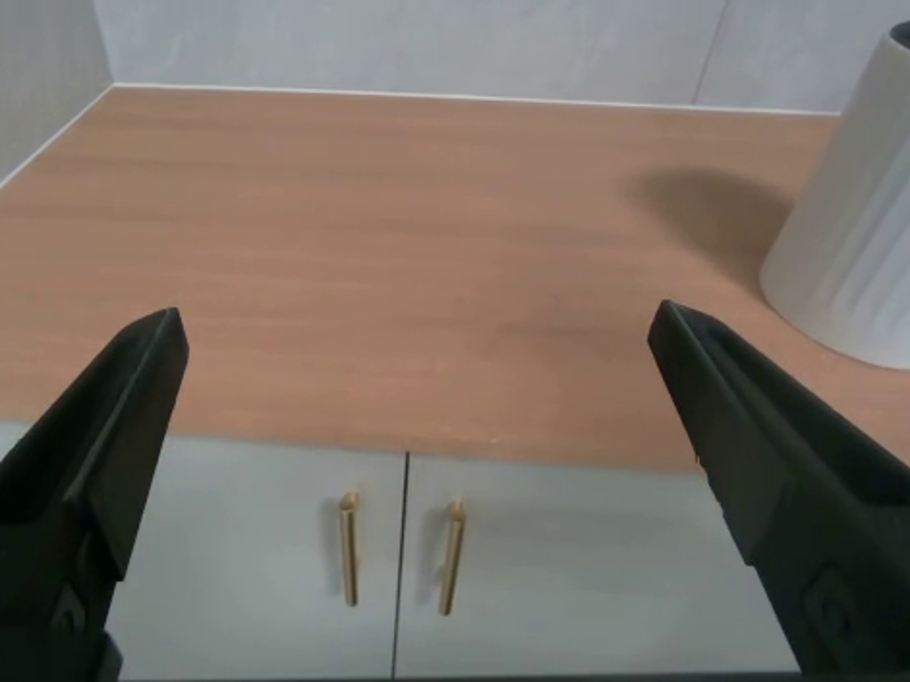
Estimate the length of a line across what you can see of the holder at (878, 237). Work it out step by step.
True span ≈ 21.5 cm
Edges: (878, 43), (878, 364)
Span in pixels = 364 − 43 = 321 px
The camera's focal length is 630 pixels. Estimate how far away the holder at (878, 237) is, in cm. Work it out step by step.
Depth = focal length × true span ÷ span in pixels = 630 × 21.5 ÷ 321 = 42.2 cm
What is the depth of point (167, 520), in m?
0.491
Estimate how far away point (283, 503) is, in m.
0.445
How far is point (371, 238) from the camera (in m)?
0.545
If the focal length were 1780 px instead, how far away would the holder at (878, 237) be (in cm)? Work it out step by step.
Depth = focal length × true span ÷ span in pixels = 1780 × 21.5 ÷ 321 = 119.2 cm
